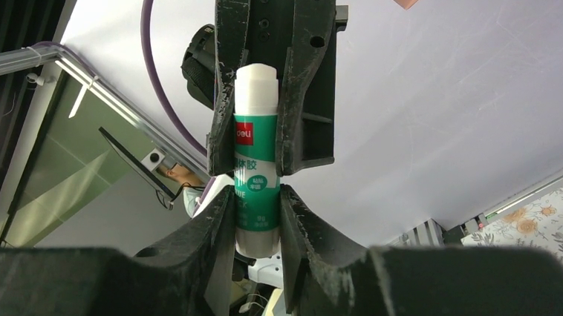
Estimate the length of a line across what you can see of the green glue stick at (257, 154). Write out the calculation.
Real span ≈ 7.9 cm
Opposite edges: (257, 64), (257, 257)
Apparent span = 257 - 64 = 193 px
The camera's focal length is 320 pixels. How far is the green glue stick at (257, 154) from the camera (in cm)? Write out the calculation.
Depth = focal length · real span / apparent span = 320 · 7.9 / 193 = 13.1 cm
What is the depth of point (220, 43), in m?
0.17
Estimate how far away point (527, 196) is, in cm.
56.7
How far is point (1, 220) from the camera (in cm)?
359.2
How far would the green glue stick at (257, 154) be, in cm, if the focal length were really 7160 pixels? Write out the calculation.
Depth = focal length · real span / apparent span = 7160 · 7.9 / 193 = 293.1 cm
